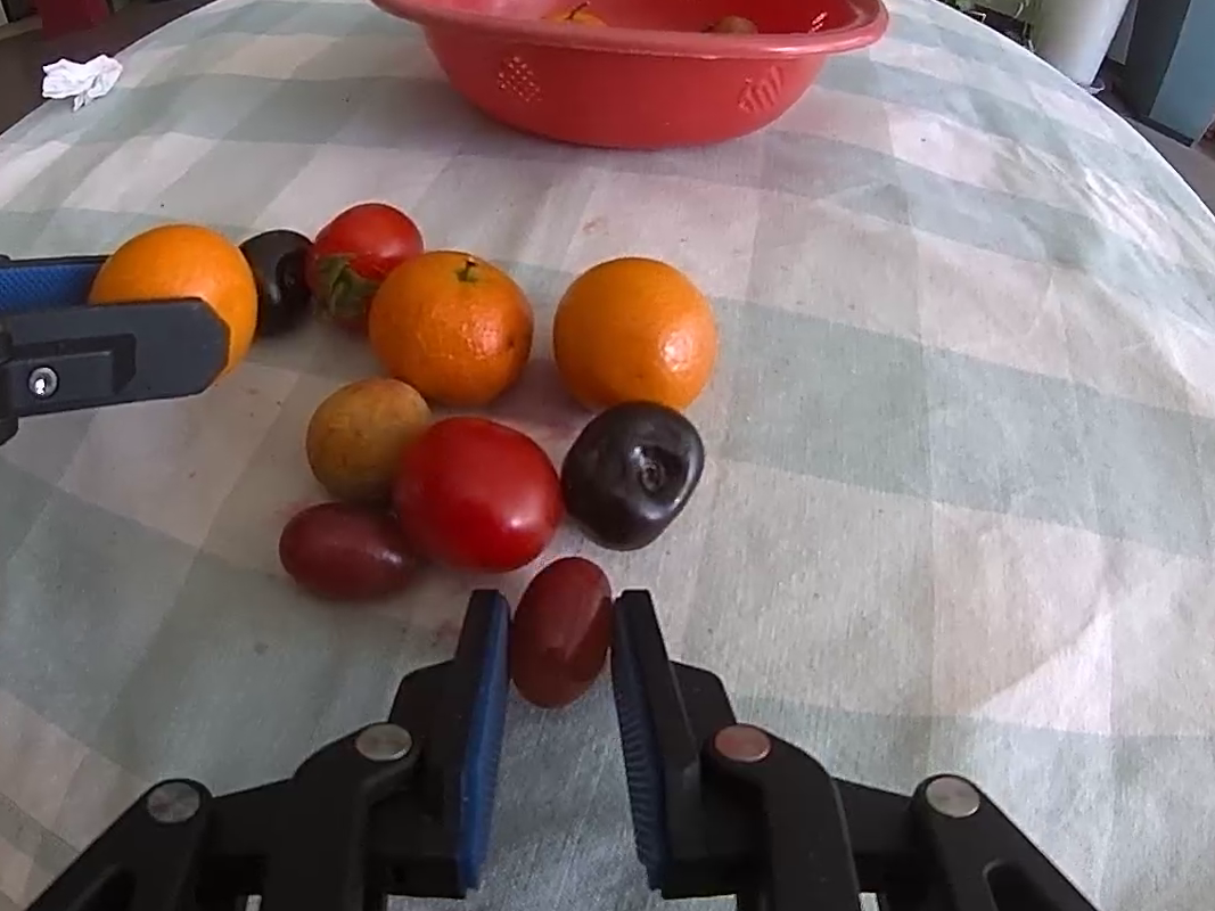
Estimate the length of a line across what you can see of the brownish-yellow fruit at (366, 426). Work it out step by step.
Physical span ≈ 2.7 cm
Endpoints: (330, 492), (393, 380)
Span in pixels = √((393 - 330)² + (492 - 380)²) = 129 px
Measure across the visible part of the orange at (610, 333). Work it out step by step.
Physical span ≈ 3.5 cm
Endpoints: (553, 333), (716, 333)
Span in pixels = 716 - 553 = 163 px
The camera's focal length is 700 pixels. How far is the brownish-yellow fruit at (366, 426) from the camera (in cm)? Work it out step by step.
Depth = focal length · physical span / span in pixels = 700 · 2.7 / 129 = 14.7 cm
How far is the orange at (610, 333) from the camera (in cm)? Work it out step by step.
Depth = focal length · physical span / span in pixels = 700 · 3.5 / 163 = 15.0 cm
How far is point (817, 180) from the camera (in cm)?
22.0
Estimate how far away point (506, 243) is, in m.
0.20
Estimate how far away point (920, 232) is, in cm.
20.5
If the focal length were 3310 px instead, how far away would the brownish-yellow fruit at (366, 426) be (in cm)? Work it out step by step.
Depth = focal length · physical span / span in pixels = 3310 · 2.7 / 129 = 69.3 cm
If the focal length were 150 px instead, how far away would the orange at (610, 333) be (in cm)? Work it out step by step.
Depth = focal length · physical span / span in pixels = 150 · 3.5 / 163 = 3.2 cm
